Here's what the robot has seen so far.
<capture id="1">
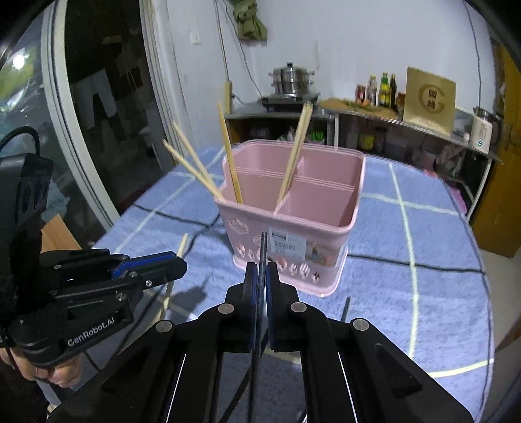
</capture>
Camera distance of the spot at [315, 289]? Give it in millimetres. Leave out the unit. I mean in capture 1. 221
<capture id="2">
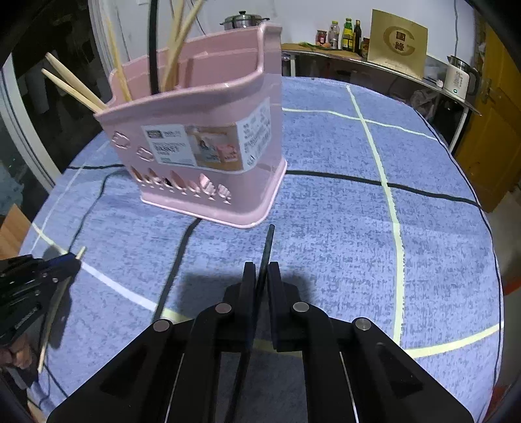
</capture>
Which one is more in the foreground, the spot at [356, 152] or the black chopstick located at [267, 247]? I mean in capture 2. black chopstick located at [267, 247]
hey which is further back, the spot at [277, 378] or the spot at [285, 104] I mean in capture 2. spot at [285, 104]
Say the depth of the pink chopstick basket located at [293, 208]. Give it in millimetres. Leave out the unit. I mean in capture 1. 218
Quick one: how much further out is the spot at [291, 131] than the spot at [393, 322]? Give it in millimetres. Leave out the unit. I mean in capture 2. 139
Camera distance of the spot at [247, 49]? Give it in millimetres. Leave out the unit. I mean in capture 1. 1184
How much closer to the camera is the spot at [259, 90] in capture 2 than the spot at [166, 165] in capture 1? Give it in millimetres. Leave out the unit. 1750
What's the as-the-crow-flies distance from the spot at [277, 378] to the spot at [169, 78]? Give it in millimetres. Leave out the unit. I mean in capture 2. 213
